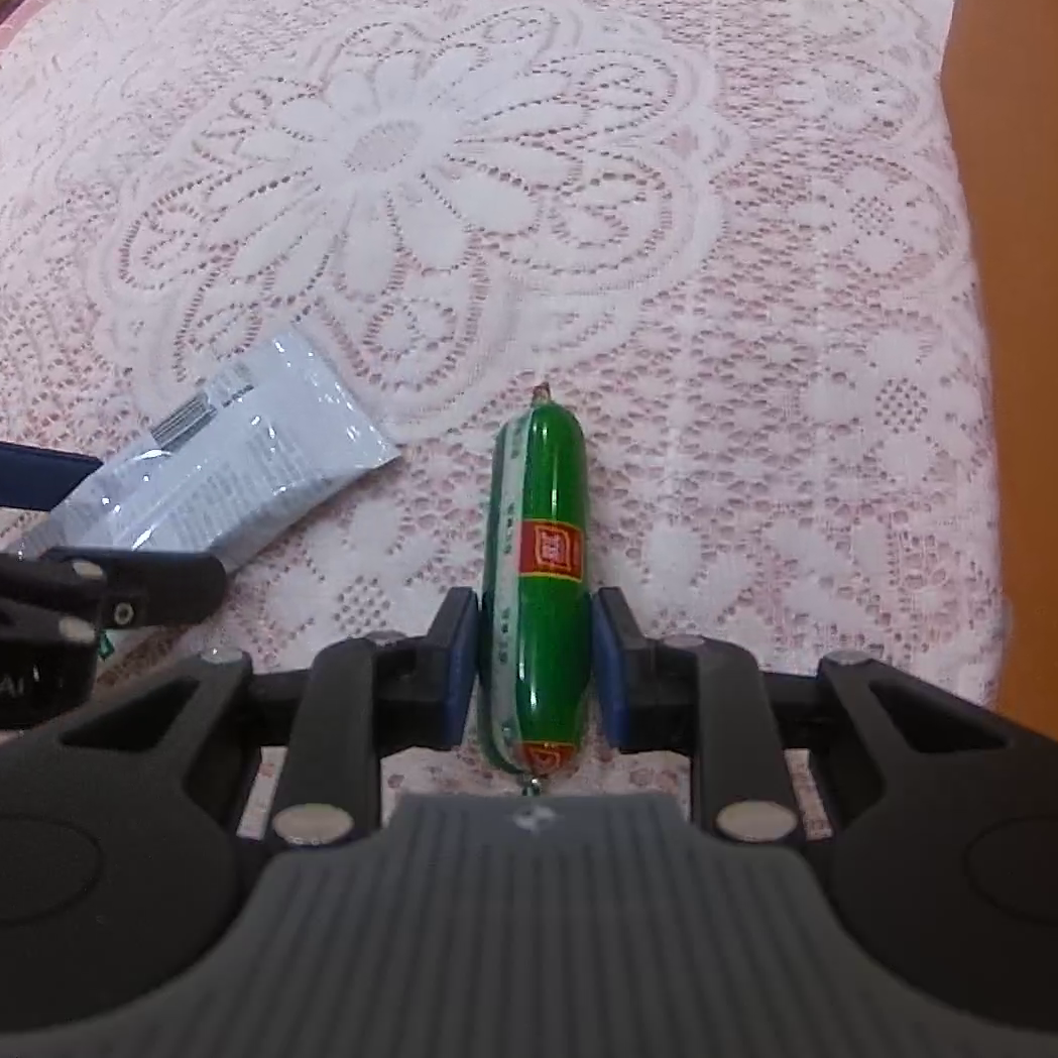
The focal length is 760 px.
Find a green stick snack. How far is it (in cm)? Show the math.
Location: (535, 591)
Endpoints: (484, 586), (585, 586)
Apparent size = 585 - 484 = 101 px
True size: about 1.9 cm
Depth = focal length * true size / apparent size = 760 * 1.9 / 101 = 14.3 cm
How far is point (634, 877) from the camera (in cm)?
4.8
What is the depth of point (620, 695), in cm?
10.0
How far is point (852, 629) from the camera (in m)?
0.152
